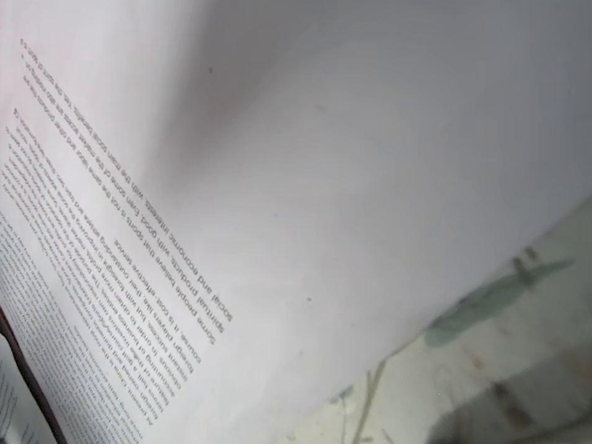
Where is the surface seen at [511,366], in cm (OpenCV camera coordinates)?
(3.9, 2.6, 8.8)

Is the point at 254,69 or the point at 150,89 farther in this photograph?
the point at 150,89

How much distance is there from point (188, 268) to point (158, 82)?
55 millimetres

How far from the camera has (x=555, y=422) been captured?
0.09 metres

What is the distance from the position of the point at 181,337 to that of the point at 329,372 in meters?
0.06

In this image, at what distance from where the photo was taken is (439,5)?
81mm

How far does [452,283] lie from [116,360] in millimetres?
143

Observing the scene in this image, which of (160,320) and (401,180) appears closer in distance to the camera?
(401,180)

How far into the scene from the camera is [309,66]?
0.10m

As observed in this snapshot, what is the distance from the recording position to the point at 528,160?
80 millimetres

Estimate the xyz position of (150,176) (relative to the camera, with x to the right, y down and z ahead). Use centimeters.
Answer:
(-5.0, -1.4, 13.4)

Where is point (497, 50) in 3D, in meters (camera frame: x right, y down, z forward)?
(0.032, -0.027, 0.078)

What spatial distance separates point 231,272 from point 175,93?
2.05 inches

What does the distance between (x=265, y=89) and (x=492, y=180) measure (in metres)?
0.05

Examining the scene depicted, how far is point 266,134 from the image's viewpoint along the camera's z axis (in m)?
0.11

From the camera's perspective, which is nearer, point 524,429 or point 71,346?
point 524,429

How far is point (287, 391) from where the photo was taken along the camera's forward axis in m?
0.12

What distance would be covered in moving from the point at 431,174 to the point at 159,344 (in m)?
0.11

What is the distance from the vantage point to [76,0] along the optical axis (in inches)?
5.31

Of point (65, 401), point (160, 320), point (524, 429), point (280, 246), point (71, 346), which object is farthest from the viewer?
point (65, 401)

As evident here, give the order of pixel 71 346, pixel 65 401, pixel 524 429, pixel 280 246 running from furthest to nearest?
pixel 65 401, pixel 71 346, pixel 280 246, pixel 524 429

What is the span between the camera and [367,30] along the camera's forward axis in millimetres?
88

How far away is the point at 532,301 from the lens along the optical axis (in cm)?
8.4
